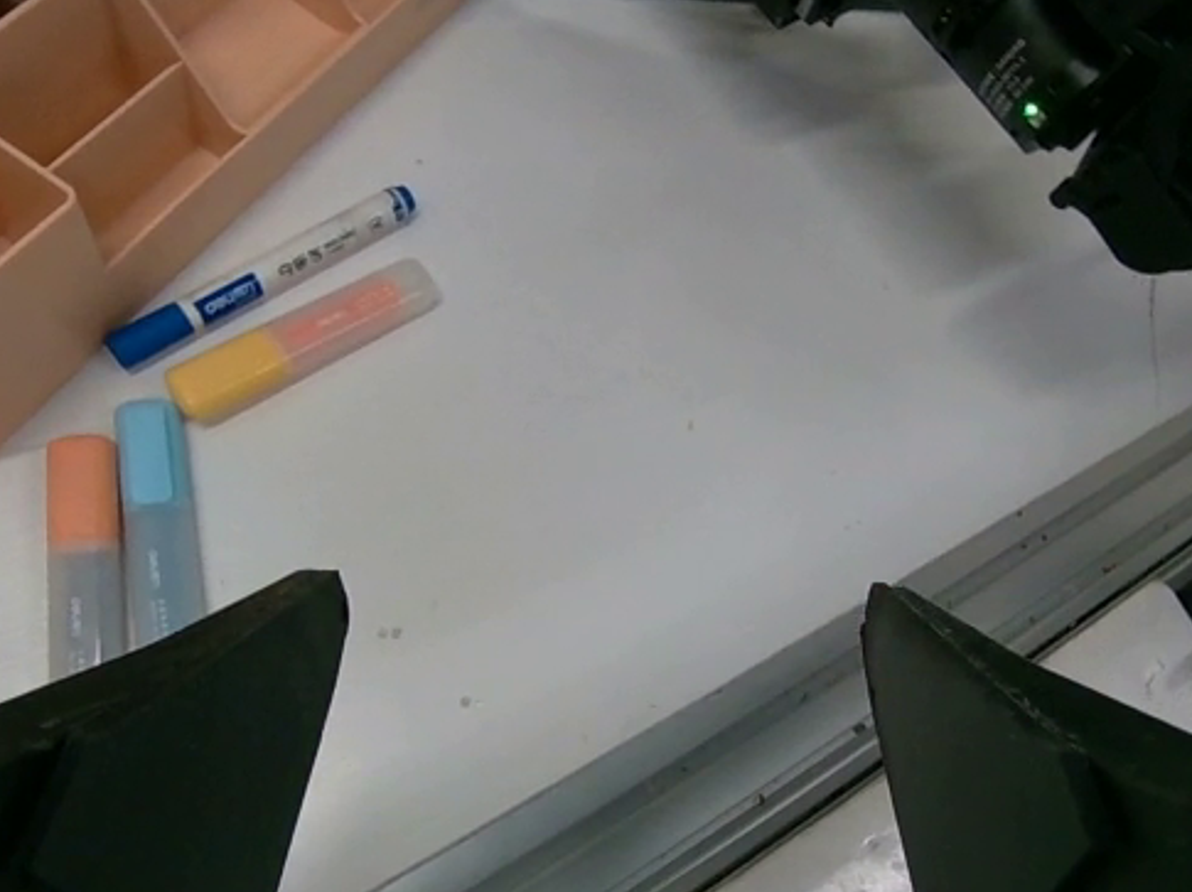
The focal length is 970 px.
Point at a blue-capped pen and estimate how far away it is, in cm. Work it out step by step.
Pixel: (269, 281)
Edges: (114, 356), (415, 199)
Apparent size = sqrt((415 - 114)^2 + (356 - 199)^2) = 339 px
Actual size: about 14.3 cm
Distance from the camera = focal length * actual size / apparent size = 970 * 14.3 / 339 = 40.9 cm
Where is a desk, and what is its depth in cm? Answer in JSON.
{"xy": [711, 335], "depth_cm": 46.9}
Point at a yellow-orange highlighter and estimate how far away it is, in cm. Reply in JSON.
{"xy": [305, 342], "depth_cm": 39.6}
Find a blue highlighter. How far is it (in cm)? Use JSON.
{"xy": [158, 527], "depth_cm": 35.8}
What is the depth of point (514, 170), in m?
0.468
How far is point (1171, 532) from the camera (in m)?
0.526
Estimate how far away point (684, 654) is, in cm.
41.6
